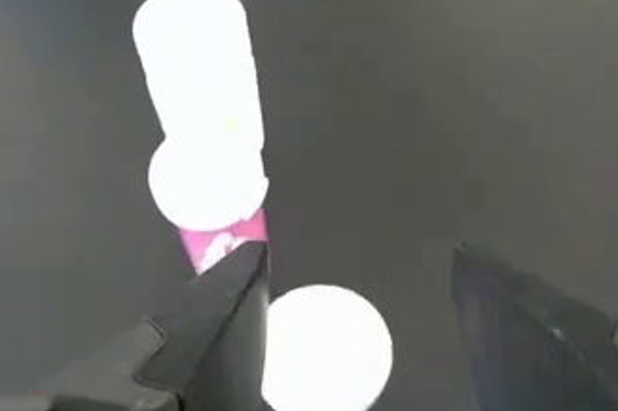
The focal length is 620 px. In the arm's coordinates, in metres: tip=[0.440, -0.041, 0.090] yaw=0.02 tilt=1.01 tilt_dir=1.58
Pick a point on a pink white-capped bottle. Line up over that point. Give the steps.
Pink white-capped bottle: at (321, 366)
Spot straight below the gripper: (356, 309)
Gap right in the picture ≈ -0.006 m
Gap up in the picture ≈ -0.011 m
Picture right, in the arm's axes = (cos(yaw), sin(yaw)) = (cos(0.02), sin(0.02)) = (1.000, 0.020)
Picture up, in the arm's axes = (-sin(yaw), cos(yaw)) = (-0.020, 1.000)
Move = gap right × picture right + gap up × picture up = -0.006 × (1.000, 0.020) + (-0.011) × (-0.020, 1.000) = (-0.006, -0.011) m
New position = tip + move = (0.440, -0.041) + (-0.006, -0.011) = (0.434, -0.052) m
Distance to move = √((-0.006)² + (-0.011)²) = 0.013 m
Lined up before moving (within 0.02 m)? 0.013 < 0.02, so yes
